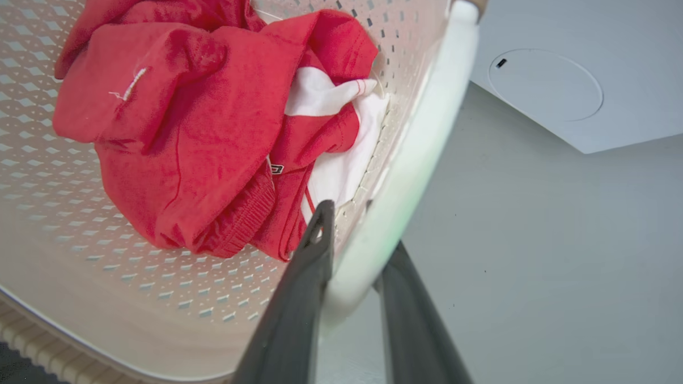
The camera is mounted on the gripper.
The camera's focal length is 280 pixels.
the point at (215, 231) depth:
21 centimeters
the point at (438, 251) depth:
39 centimeters
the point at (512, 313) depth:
37 centimeters
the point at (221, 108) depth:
21 centimeters
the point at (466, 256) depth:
39 centimeters
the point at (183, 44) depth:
20 centimeters
